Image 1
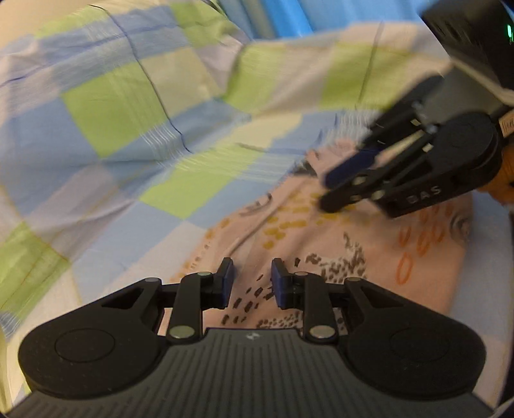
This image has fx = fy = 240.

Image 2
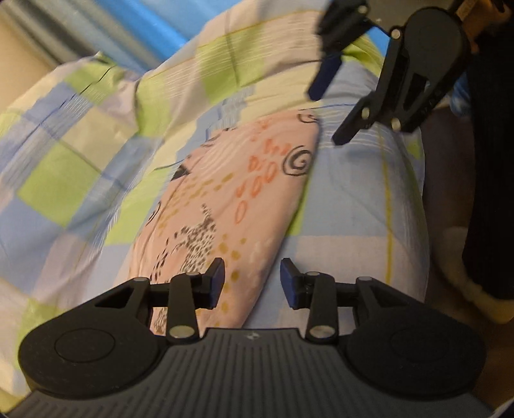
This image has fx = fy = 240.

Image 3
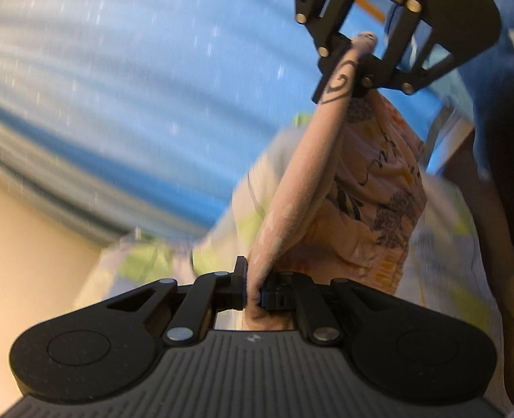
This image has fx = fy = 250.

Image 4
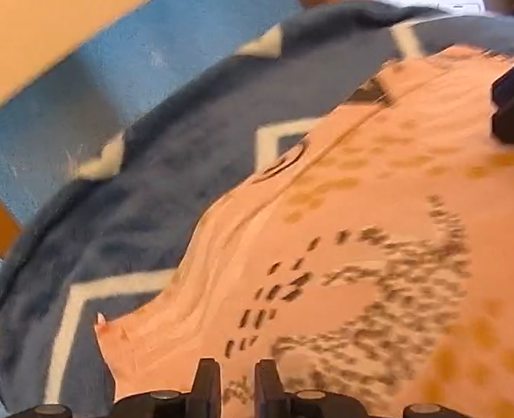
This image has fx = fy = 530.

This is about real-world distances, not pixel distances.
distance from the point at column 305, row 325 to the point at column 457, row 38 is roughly two hundred two millimetres
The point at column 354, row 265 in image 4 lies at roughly one hundred seventy-nine millimetres from the camera.
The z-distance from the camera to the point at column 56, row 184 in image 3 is six hundred eighty-eight millimetres.
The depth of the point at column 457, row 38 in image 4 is two hundred seventy-six millimetres.
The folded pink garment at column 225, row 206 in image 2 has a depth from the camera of two hundred twenty-eight millimetres.
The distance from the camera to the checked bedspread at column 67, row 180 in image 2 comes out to four hundred fifteen millimetres.
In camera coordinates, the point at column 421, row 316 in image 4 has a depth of one hundred fifty-four millimetres.
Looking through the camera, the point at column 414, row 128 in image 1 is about one hundred forty-eight millimetres away.
